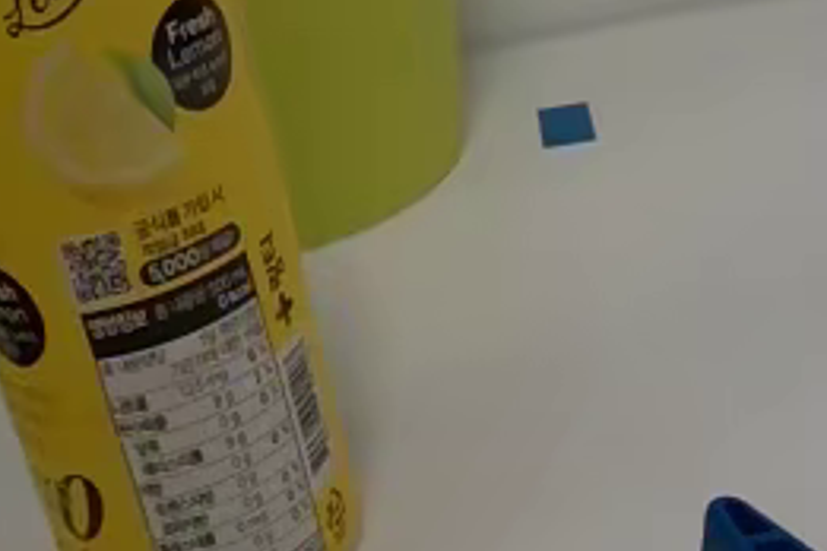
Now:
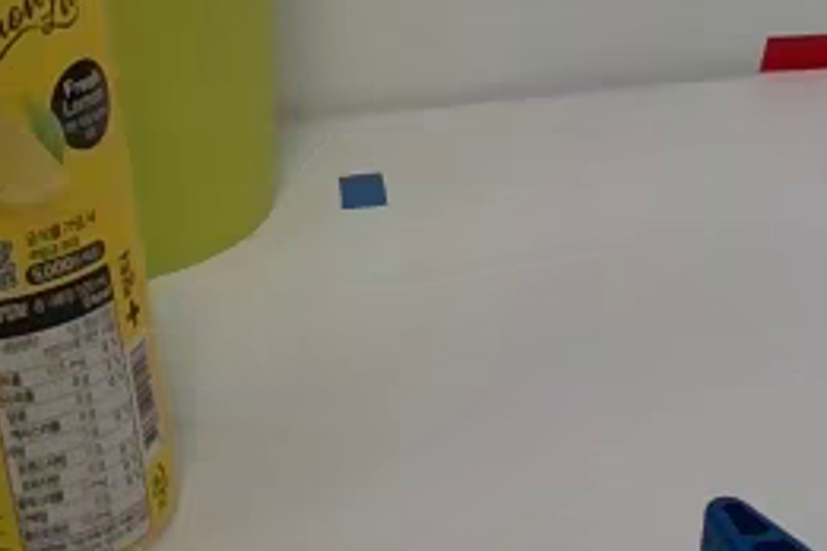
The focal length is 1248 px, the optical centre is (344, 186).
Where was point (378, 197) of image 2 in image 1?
[584, 132]
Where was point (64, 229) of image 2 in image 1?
[185, 213]
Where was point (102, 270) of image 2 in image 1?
[239, 261]
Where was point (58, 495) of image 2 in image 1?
[208, 538]
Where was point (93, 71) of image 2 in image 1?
[205, 8]
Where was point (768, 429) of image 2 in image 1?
out of view
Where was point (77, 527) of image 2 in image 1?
out of view
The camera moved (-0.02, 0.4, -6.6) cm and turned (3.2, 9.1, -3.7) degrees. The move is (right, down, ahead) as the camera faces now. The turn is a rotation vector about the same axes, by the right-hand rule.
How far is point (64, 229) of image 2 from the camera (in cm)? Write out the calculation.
Match in image 1: (185, 213)
Lens distortion: small
Corrected for the turn = (185, 213) rotated by (-3.2, -9.1, 3.7) degrees = (-27, 268)
Parallax in x = -27 − 64 = -91 px
Pixels from centre = -27 − 344 = -371 px
Depth = (focal length × move right − pixels from centre × move ahead) ÷ parallax = (1248 × (-0.02) − (-371) × (-6.6)) ÷ (-91) = (-24.96 − 2448.6) ÷ (-91) = -2473.56 ÷ (-91) = 27.2 cm
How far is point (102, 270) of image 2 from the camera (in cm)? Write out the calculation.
Match in image 1: (239, 261)
Lens distortion: small
Corrected for the turn = (239, 261) rotated by (-3.2, -9.1, 3.7) degrees = (27, 321)
Parallax in x = 27 − 102 = -75 px
Pixels from centre = 27 − 344 = -317 px
Depth = (focal length × move right − pixels from centre × move ahead) ÷ parallax = (1248 × (-0.02) − (-317) × (-6.6)) ÷ (-75) = (-24.96 − 2092.2) ÷ (-75) = -2117.16 ÷ (-75) = 28.2 cm
